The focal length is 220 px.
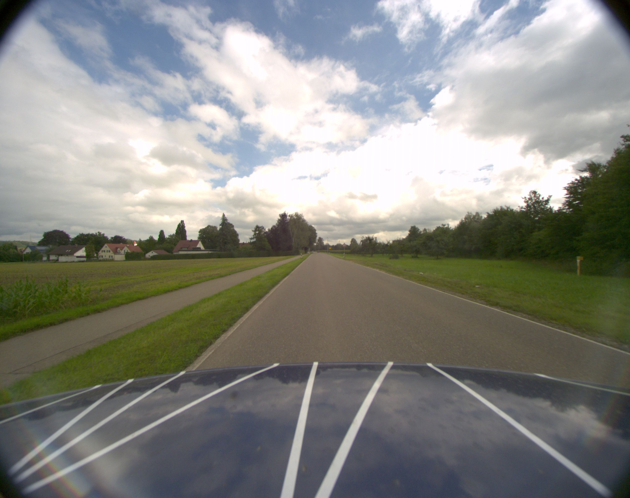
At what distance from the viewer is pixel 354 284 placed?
10520mm

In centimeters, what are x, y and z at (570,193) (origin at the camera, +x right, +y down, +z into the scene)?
(2688, -613, 2336)

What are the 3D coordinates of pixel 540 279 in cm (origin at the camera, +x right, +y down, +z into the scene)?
(1102, 138, 1087)

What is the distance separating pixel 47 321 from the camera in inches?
258

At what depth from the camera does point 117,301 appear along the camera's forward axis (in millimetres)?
9773

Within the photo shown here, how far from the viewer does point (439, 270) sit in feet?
50.1

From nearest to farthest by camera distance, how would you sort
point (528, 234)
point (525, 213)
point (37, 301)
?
point (37, 301)
point (528, 234)
point (525, 213)

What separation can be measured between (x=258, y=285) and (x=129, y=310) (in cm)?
489

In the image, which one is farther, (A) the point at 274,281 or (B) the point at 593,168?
(B) the point at 593,168

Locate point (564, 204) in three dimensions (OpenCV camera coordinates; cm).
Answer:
(2563, -487, 2279)

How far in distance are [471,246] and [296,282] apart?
2462 inches

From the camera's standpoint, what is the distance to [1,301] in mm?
7099

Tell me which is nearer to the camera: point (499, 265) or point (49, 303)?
point (49, 303)

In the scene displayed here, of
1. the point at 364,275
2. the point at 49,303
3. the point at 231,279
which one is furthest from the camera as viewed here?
the point at 231,279

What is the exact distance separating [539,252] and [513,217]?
38.6 ft

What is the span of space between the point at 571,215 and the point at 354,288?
2676 cm

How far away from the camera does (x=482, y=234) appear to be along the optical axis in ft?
156

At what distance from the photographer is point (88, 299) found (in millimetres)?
9251

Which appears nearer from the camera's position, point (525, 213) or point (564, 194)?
point (564, 194)

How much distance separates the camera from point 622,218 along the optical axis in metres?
13.3

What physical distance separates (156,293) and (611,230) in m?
30.0

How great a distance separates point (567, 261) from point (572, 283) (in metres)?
20.9

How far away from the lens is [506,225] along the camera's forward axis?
37.9 metres
